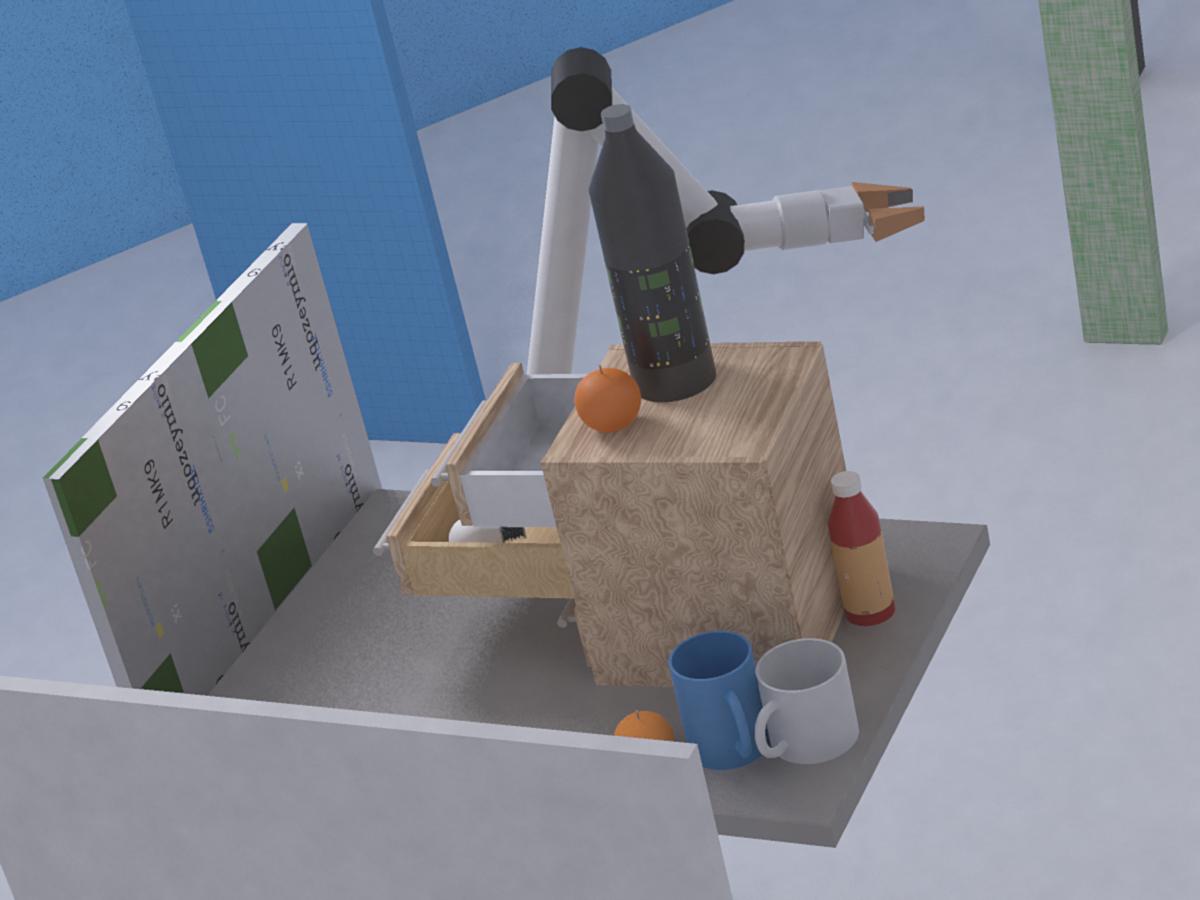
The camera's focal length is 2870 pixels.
Q: The bottle near (649, 264) is how far from the camera?
A. 1.39m B. 2.87m C. 0.33m D. 0.68m
A: B. 2.87m
Q: The mug near (718, 697) is how far from the camera?
A. 2.82m B. 4.69m
A: A. 2.82m
Q: The spot at (841, 514) is how far from the camera?
A. 8.44m B. 2.97m C. 5.01m
A: B. 2.97m
Q: The spot at (735, 651) is how far from the camera?
A. 9.65m B. 2.88m C. 17.66m D. 5.27m
A: B. 2.88m
Q: The spot at (715, 609) is how far from the camera?
A. 0.85m B. 1.94m C. 1.28m D. 2.93m
A: D. 2.93m
